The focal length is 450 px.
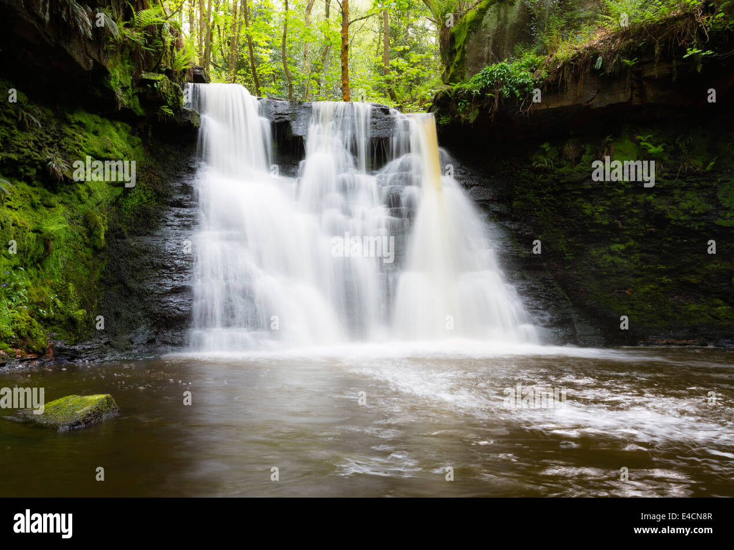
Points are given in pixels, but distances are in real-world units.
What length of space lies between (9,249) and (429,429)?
6377mm

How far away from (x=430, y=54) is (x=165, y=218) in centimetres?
1654

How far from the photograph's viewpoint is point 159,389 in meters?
4.80

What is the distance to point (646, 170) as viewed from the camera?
10.0 m

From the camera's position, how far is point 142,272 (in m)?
8.18

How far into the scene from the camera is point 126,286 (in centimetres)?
791

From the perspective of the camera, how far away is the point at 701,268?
957 cm

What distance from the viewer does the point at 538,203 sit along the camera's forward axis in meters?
10.9

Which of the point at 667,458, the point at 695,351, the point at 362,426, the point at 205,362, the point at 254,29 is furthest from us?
the point at 254,29

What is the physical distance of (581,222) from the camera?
1037 cm

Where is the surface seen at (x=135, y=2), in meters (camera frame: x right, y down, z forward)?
(-4.64, -5.46, 9.08)

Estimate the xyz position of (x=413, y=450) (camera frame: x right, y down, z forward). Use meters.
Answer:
(0.32, 1.23, 3.19)

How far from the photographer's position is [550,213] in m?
10.7

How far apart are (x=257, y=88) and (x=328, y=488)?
1775cm

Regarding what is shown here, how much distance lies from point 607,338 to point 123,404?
8928mm

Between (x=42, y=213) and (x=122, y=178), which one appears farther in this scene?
(x=122, y=178)

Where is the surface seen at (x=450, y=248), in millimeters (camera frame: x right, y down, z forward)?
(1882, -607, 10338)

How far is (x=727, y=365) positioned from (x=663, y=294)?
317cm

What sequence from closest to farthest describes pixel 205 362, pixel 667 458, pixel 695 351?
pixel 667 458 → pixel 205 362 → pixel 695 351

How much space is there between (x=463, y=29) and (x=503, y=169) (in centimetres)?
468

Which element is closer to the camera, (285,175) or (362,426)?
(362,426)

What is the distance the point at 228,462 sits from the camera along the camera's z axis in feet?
9.66

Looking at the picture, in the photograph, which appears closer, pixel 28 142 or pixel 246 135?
pixel 28 142
